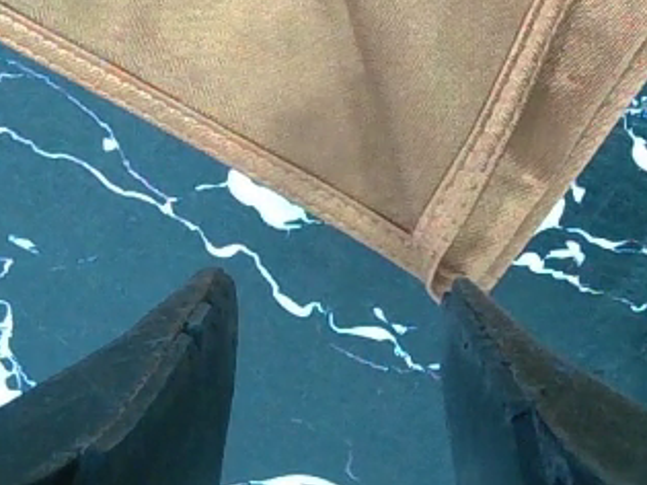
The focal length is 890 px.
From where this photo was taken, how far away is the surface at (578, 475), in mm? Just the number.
67
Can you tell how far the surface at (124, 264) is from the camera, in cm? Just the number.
22.0
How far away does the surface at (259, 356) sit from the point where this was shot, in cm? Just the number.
22.8
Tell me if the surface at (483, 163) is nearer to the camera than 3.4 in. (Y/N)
N
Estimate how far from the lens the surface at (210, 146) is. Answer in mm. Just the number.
195
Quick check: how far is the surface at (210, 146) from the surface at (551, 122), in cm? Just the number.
7.4
